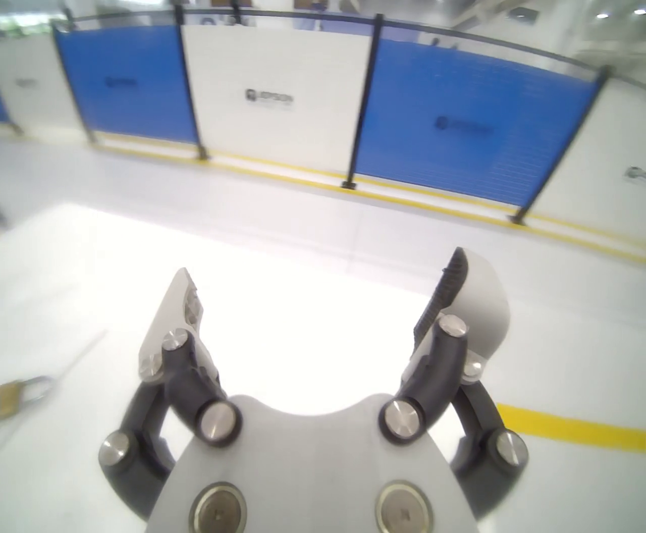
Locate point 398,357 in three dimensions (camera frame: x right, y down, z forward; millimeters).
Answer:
(121, 156, 363)

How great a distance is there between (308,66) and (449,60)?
3.091ft

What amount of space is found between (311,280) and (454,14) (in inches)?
78.06

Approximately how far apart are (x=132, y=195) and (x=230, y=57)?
4.234 ft

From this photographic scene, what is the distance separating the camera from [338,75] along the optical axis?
5.480 ft

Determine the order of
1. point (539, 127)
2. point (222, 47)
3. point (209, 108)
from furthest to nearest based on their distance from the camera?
point (209, 108)
point (222, 47)
point (539, 127)

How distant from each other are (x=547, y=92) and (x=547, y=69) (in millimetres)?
136

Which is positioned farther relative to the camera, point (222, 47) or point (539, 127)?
point (222, 47)

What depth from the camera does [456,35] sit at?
1.40 meters

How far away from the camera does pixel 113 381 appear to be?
30.1 cm

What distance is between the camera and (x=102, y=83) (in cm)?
211.5

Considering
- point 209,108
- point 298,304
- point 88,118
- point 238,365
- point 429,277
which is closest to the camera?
point 238,365

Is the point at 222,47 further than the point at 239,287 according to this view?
Yes

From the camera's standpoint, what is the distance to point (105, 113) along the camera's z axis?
231.3 centimetres

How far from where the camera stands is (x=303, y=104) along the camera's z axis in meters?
1.85

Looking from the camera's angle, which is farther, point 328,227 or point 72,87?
point 72,87

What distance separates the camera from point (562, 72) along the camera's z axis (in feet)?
4.43

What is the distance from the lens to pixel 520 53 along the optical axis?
4.479 feet

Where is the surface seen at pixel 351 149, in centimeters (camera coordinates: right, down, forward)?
(26.0, -86.2, 197.6)

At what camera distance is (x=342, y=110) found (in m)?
1.81

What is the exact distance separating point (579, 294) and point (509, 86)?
1385 millimetres

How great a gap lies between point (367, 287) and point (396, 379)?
0.17 metres

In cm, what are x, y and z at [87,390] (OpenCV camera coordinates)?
(-29.9, 17.5, 28.9)
